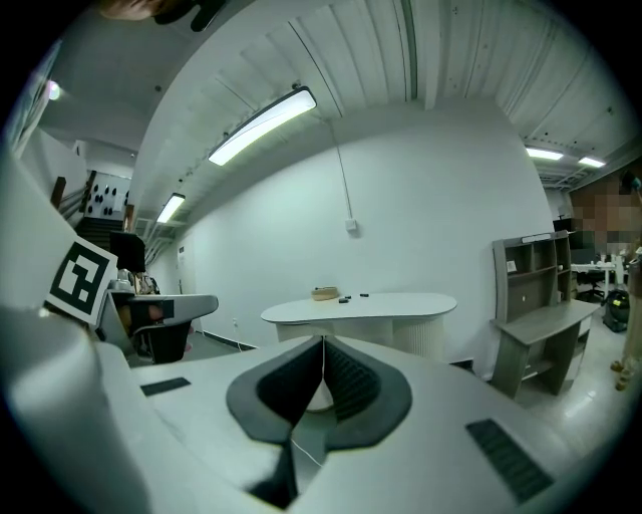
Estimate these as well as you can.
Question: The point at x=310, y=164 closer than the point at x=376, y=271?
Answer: nope

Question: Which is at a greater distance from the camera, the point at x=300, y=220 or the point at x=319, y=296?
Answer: point at x=300, y=220

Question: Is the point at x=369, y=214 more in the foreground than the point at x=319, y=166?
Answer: yep

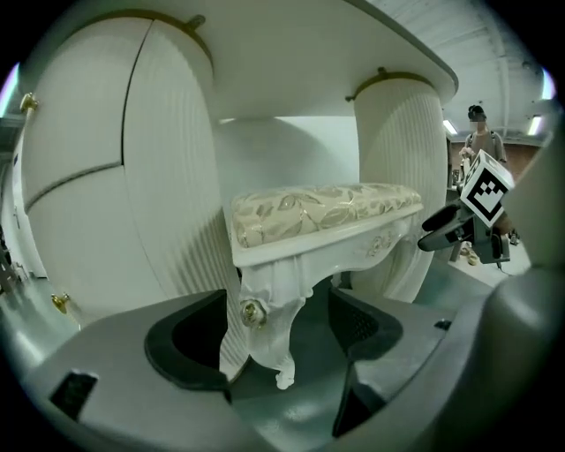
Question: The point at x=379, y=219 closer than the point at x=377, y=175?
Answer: yep

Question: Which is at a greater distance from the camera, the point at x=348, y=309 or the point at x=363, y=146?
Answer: point at x=363, y=146

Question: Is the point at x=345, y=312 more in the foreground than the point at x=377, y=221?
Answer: yep

